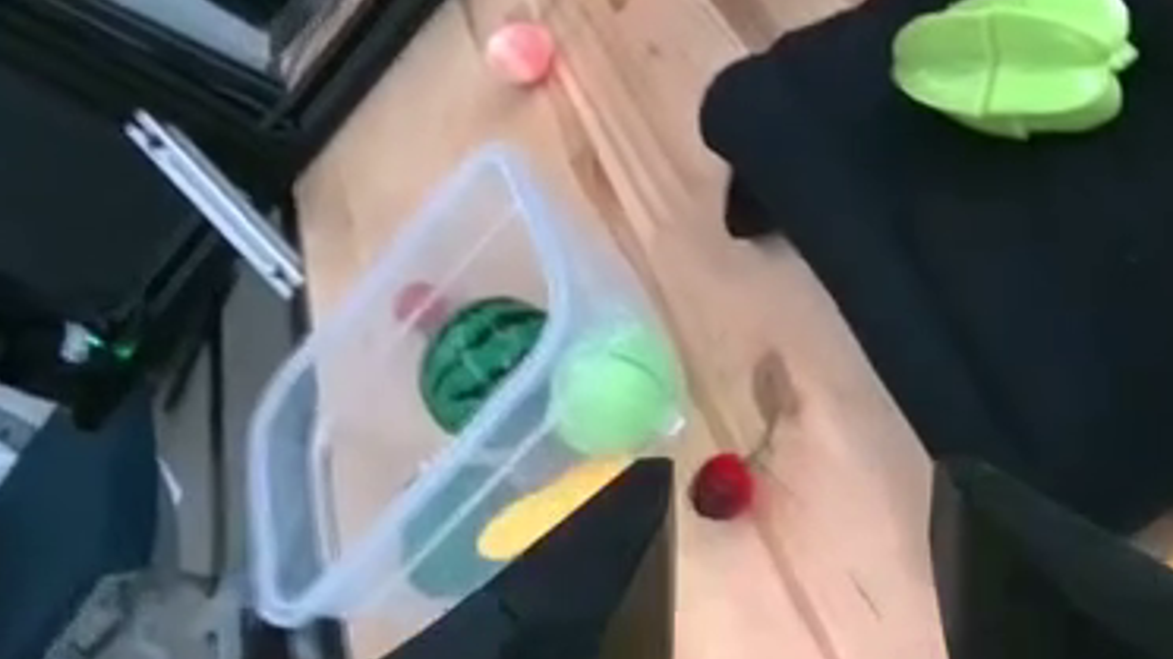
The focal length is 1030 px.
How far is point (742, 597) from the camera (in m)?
0.337
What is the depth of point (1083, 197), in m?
0.299
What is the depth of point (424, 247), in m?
0.407
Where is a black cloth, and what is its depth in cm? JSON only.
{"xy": [1124, 291], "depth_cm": 28.0}
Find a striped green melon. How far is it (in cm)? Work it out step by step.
Pixel: (487, 338)
Endpoints: (427, 405), (519, 301)
Span in pixels = √((519 − 427)² + (405 − 301)²) = 139 px
Real span ≈ 5.3 cm
Depth = focal length × real span ÷ span in pixels = 1030 × 5.3 ÷ 139 = 39.3 cm
